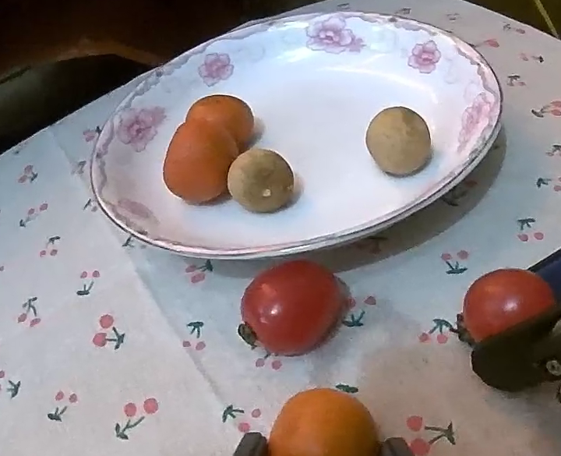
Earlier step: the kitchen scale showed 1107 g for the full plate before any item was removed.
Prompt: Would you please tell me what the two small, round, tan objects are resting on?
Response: The two small, round, tan objects are resting on the oval plate.

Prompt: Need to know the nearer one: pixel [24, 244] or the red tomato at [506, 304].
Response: red tomato at [506, 304]

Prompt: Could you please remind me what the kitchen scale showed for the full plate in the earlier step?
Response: 1107 g

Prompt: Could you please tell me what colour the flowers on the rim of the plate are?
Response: The flowers on the rim of the plate are pink.

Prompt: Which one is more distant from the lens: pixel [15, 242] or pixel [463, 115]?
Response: pixel [15, 242]

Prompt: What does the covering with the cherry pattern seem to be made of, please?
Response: Fabric, it seems

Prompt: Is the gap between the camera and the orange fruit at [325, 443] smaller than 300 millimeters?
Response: Yep.

